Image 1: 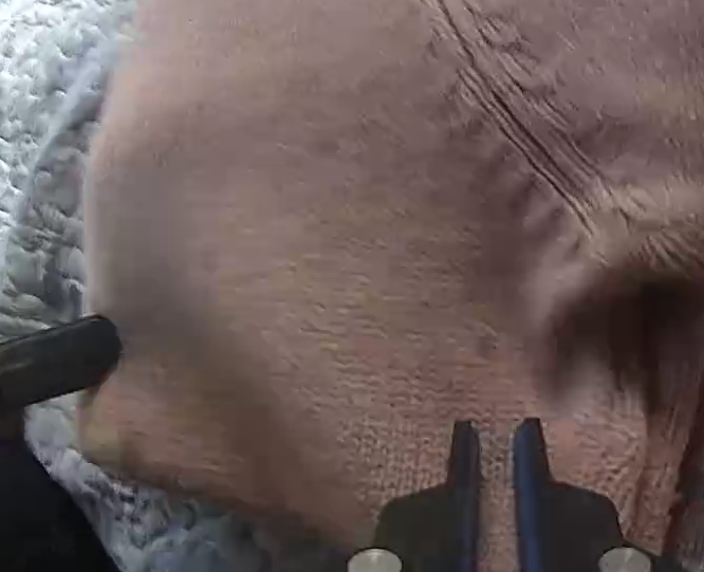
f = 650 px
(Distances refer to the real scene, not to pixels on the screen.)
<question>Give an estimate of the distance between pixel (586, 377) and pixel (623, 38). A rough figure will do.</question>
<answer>Approximately 7 cm.</answer>
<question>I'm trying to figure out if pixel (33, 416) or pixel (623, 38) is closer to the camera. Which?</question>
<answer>Pixel (623, 38).</answer>
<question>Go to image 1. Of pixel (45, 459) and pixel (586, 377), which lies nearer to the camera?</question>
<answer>Pixel (586, 377).</answer>
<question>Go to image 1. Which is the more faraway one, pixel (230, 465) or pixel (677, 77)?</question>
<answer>Pixel (230, 465).</answer>
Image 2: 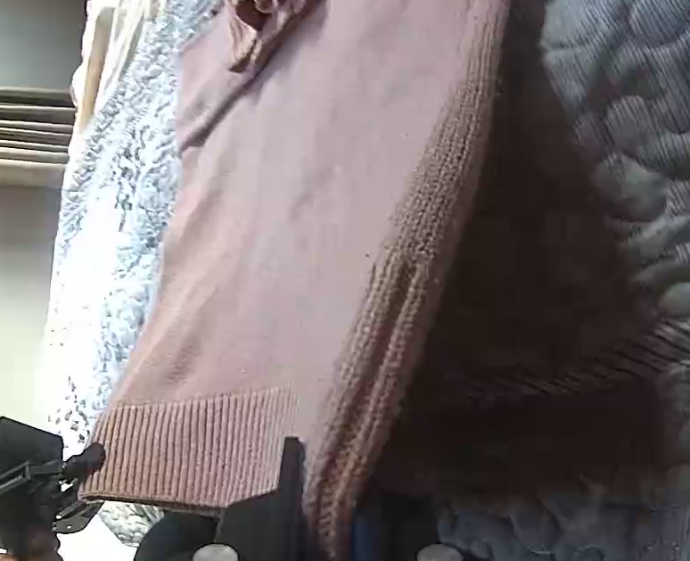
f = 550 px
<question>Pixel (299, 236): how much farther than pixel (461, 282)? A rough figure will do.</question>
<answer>Approximately 7 cm.</answer>
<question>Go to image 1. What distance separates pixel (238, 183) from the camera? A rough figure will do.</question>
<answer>Approximately 17 cm.</answer>
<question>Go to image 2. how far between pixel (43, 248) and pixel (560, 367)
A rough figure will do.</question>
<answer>Approximately 179 cm.</answer>
